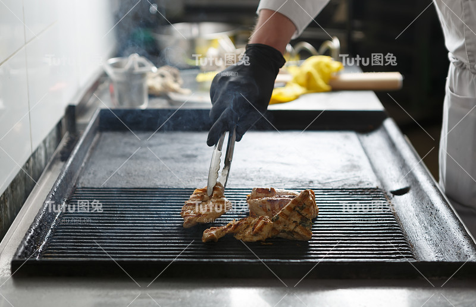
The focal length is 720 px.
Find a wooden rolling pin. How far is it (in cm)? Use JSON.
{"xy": [359, 81], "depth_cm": 175.5}
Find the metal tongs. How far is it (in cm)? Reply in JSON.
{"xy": [218, 161], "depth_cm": 117.6}
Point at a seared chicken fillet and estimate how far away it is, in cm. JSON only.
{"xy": [275, 225], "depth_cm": 110.8}
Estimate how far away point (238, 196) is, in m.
1.232
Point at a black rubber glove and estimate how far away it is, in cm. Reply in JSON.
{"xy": [243, 91], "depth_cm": 125.3}
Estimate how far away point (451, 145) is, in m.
1.294
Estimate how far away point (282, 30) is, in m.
1.355
